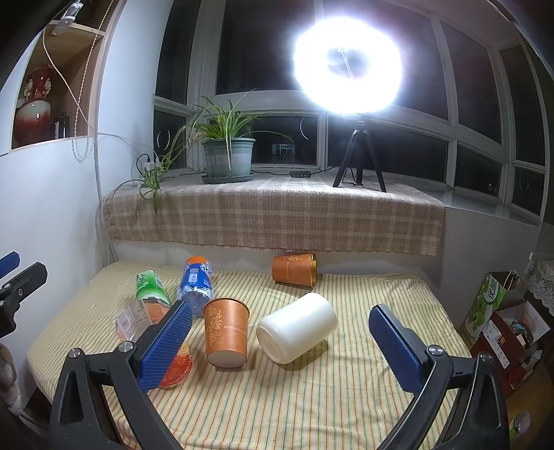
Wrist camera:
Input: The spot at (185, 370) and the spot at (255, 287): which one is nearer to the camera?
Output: spot at (185, 370)
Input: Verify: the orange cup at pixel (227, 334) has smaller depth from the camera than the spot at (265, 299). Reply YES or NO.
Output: YES
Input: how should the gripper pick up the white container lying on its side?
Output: close the fingers gently across its rounded sides near the middle, so it doesn't roll away or get crushed.
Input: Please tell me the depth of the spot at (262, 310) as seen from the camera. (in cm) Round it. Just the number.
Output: 37
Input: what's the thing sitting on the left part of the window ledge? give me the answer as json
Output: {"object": "potted plant"}
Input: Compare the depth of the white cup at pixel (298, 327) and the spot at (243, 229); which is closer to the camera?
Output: white cup at pixel (298, 327)
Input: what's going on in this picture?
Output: two robot grippers with blue-padded fingers are reaching over a table with a striped cloth that holds several cups and containers, with a lit ring light and a potted plant on the window ledge behind.
